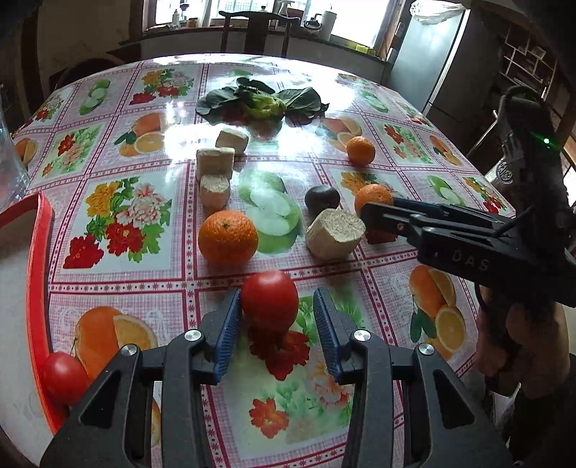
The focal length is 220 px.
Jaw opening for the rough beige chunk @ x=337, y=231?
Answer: about 3.3 centimetres
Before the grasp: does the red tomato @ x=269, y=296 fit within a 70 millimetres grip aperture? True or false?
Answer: true
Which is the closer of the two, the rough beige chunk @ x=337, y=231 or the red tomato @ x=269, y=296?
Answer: the red tomato
